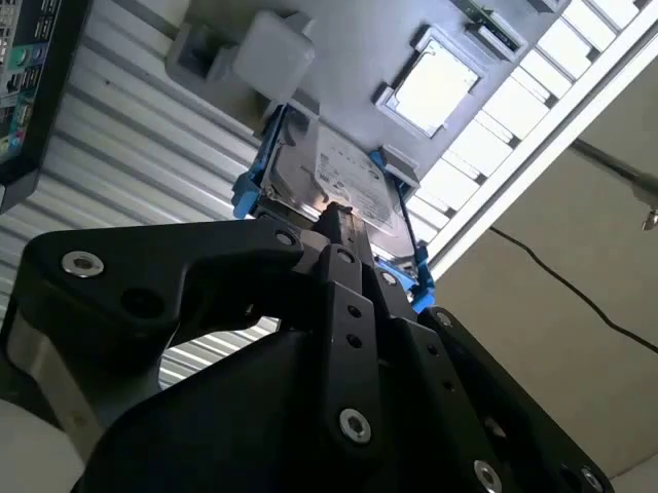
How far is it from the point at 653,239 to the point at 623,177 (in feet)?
3.612

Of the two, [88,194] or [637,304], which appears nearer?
[88,194]

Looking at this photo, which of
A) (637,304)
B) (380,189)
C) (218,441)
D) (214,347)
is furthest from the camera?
(637,304)

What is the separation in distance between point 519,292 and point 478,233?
1.239 metres

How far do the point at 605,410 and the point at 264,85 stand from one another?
2.311m

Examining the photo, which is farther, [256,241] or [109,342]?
[256,241]

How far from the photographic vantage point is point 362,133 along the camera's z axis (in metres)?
0.322

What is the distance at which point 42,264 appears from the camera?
67mm

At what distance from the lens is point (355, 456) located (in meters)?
0.061

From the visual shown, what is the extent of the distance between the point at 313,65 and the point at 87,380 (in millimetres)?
278

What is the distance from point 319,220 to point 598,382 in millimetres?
2086

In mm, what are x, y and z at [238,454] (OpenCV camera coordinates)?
(-13, 32, 61)

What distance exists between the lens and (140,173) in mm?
344

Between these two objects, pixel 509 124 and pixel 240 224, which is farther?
pixel 509 124

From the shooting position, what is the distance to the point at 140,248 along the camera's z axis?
81 mm

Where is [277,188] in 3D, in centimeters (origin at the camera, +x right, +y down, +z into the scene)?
(-2.4, -2.7, 19.7)

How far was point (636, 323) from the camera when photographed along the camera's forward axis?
1563 millimetres

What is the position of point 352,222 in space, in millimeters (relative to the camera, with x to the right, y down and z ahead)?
(10, -9, 160)

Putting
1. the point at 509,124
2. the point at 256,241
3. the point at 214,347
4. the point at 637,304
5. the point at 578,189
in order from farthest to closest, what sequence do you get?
1. the point at 637,304
2. the point at 578,189
3. the point at 214,347
4. the point at 509,124
5. the point at 256,241

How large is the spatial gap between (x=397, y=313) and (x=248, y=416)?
5.5 cm

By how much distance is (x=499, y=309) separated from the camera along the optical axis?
1.521m

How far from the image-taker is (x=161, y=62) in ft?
0.980

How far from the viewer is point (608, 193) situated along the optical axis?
49.65 inches
